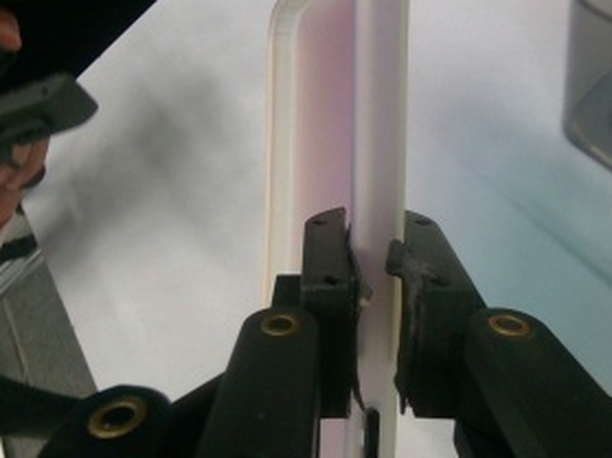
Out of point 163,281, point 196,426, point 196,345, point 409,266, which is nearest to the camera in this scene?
point 196,426

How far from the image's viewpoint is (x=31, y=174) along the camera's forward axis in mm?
292

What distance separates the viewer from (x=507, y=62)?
26.1 cm

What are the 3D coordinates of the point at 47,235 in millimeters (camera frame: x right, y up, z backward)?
(-203, -5, -378)

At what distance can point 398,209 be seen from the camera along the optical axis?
91 mm

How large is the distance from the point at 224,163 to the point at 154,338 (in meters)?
0.122

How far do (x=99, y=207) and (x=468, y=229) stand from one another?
26.7cm

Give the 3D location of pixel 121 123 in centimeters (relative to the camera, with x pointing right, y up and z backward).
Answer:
(-14.7, 8.4, -38.3)

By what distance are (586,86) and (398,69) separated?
5.44 inches

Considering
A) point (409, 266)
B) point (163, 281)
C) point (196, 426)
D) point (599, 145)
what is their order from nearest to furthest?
1. point (196, 426)
2. point (409, 266)
3. point (599, 145)
4. point (163, 281)

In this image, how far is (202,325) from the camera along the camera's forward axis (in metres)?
0.290

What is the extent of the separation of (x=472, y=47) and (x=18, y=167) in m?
0.260

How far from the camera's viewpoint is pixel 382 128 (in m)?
0.087

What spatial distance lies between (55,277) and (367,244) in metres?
0.333

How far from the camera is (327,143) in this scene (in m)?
0.172

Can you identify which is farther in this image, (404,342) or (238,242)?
(238,242)

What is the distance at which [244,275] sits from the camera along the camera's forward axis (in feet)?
0.946

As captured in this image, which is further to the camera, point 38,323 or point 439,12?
point 38,323

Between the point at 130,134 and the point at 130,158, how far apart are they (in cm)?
2.3

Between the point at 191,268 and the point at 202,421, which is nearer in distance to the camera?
the point at 202,421

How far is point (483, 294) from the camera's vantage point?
0.228m

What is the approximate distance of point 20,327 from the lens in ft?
3.618

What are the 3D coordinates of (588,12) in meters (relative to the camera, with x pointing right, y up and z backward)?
(0.092, 0.071, -0.151)
